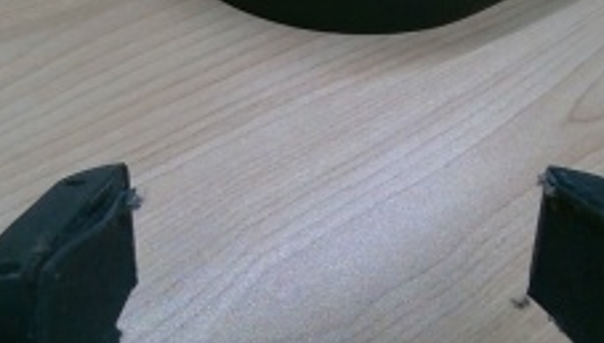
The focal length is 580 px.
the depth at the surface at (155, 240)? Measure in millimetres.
148 millimetres

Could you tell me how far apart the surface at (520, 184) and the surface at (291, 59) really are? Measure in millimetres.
82 millimetres

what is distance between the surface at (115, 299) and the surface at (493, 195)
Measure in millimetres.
112 millimetres

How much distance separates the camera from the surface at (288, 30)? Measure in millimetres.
202 millimetres

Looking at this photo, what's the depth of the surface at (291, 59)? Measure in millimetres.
193 millimetres

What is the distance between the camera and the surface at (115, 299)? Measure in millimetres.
88 millimetres

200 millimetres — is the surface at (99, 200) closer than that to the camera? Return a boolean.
True

